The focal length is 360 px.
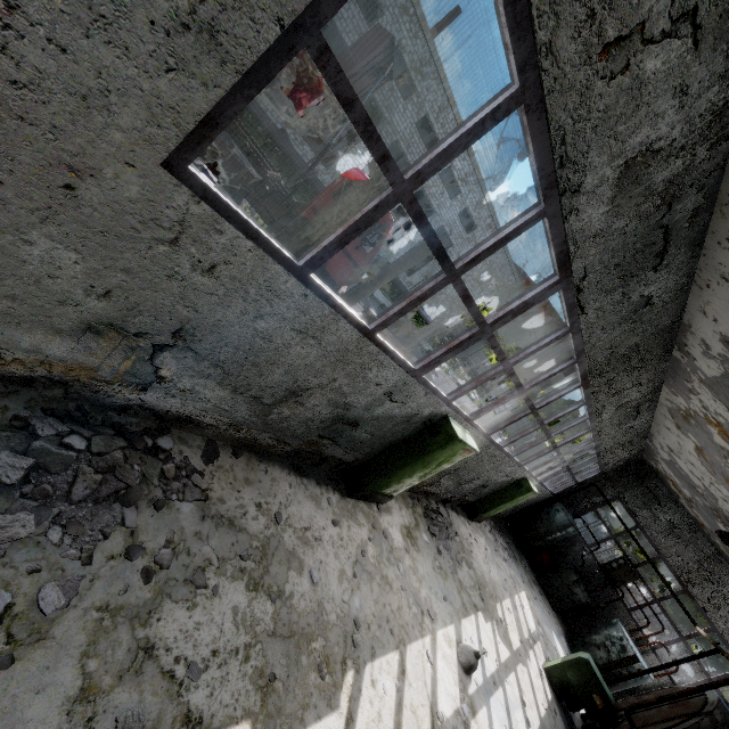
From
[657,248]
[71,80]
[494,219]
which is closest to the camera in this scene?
[71,80]

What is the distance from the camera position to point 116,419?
4047 mm

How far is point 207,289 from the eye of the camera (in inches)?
128

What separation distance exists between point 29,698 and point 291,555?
294cm

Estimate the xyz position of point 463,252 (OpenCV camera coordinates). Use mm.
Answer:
(9697, -11043, 35875)

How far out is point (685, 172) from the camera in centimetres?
393

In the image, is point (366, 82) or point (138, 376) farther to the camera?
point (366, 82)

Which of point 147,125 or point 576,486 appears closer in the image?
point 147,125

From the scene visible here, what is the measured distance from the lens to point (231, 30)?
2037mm

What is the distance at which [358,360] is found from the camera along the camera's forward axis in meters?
4.70

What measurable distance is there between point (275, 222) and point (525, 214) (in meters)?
7.40

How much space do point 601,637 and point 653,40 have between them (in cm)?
1899

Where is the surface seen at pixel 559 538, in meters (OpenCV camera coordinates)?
(9.03, 8.03, 16.84)

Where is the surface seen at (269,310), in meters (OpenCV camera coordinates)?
(-0.95, -0.54, 3.63)

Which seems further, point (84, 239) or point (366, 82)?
point (366, 82)

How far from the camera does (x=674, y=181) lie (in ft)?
13.1

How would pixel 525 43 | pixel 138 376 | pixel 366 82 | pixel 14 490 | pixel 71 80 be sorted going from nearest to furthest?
1. pixel 71 80
2. pixel 525 43
3. pixel 14 490
4. pixel 138 376
5. pixel 366 82

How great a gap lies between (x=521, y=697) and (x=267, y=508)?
8371mm

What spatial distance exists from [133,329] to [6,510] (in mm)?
1685

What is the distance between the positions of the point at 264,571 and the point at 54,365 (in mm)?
3271

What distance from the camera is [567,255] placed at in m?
4.45

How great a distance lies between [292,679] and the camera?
4.05 meters

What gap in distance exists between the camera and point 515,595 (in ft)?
41.5
